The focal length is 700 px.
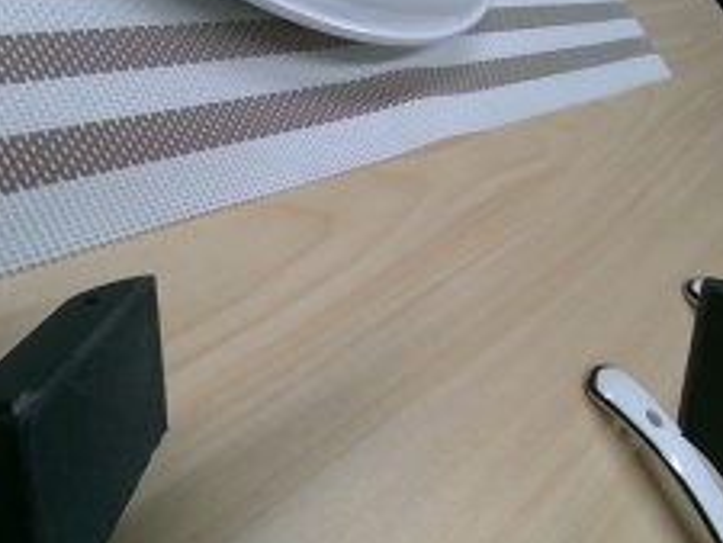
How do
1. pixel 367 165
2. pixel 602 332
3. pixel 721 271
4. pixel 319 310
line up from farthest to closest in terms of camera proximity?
1. pixel 721 271
2. pixel 602 332
3. pixel 367 165
4. pixel 319 310

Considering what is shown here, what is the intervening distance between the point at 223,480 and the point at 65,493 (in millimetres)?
70

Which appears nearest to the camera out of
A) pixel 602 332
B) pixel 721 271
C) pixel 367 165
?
pixel 367 165

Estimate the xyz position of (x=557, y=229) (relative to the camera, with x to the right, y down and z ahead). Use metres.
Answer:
(0.066, -0.014, 0.234)

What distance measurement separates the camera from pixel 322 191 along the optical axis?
0.176 m

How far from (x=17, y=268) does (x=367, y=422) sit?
3.02 inches

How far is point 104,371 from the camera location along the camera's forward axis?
66 mm

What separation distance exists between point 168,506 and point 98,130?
0.251ft

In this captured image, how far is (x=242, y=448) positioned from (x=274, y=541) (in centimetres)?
1.8

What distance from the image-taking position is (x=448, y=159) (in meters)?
0.214

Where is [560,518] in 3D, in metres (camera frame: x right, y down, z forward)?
(0.050, 0.062, 0.176)

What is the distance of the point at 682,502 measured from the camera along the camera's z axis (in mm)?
210

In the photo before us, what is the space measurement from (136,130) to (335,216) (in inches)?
2.02

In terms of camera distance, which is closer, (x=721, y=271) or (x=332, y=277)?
(x=332, y=277)

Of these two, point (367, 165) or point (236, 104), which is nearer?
point (236, 104)

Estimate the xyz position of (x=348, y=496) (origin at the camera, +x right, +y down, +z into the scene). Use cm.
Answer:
(-0.3, 4.6, 14.2)

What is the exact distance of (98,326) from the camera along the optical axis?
67 millimetres

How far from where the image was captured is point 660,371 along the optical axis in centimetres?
23.4

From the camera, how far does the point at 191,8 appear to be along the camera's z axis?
0.175 m

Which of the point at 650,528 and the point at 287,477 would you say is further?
the point at 650,528

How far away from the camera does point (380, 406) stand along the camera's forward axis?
157mm

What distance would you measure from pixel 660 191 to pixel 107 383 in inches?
10.97

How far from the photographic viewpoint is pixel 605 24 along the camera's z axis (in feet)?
1.128
